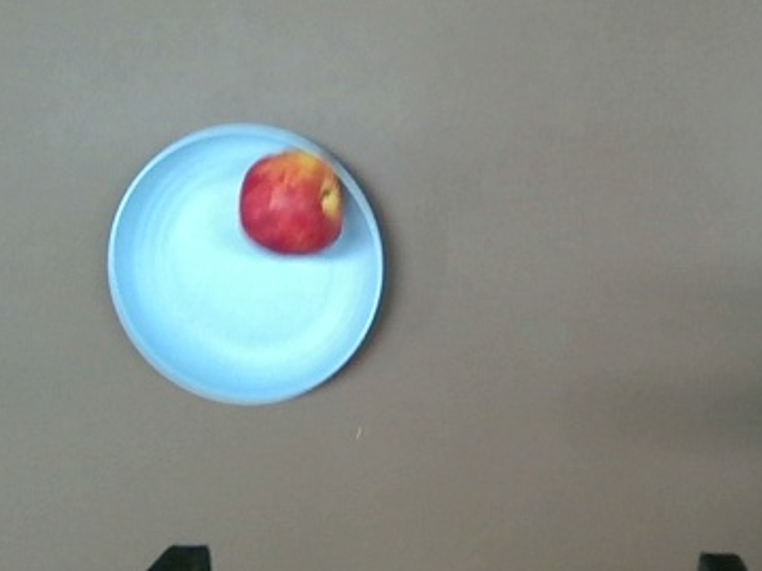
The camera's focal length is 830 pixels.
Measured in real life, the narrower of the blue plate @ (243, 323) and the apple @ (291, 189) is the apple.
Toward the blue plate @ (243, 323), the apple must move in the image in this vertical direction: down.
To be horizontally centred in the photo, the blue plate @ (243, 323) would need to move right.
